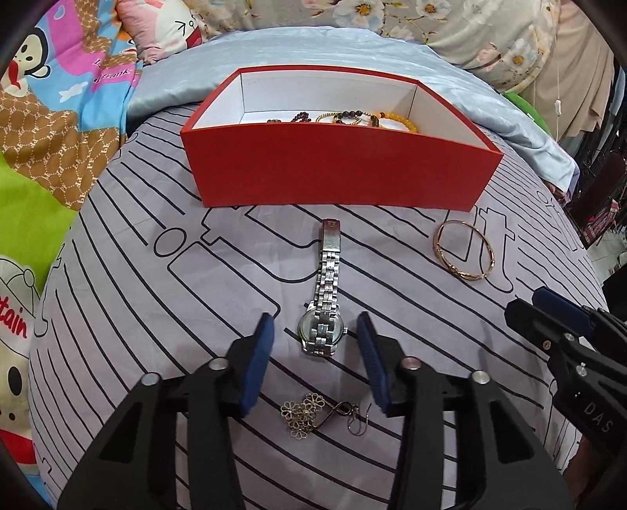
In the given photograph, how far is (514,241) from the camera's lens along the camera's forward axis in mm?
171

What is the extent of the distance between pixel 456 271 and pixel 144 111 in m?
0.451

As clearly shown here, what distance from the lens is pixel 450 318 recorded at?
13.1 centimetres

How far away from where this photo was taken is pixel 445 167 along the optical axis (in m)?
0.144

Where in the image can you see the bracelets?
(352, 117)

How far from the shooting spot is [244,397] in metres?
0.063

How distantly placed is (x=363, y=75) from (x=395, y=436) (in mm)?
342

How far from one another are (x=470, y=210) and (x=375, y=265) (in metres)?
0.118

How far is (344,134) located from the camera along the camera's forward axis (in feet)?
0.407

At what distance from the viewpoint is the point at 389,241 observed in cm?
16.0

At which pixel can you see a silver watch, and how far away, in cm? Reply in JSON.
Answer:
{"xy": [321, 330], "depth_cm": 12.0}

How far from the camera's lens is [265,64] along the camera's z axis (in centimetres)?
31.0

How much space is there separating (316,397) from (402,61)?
72.9cm

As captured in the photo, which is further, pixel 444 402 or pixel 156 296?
pixel 156 296

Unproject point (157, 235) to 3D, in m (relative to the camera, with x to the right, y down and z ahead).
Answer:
(-0.115, -0.014, 0.150)

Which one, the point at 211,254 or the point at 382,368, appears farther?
the point at 211,254

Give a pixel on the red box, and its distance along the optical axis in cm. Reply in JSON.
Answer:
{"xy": [341, 172], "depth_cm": 14.9}

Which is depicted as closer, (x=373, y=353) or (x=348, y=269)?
(x=373, y=353)

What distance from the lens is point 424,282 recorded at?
0.474 ft

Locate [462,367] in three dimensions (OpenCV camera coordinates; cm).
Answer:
(9.0, 6.8, 11.4)
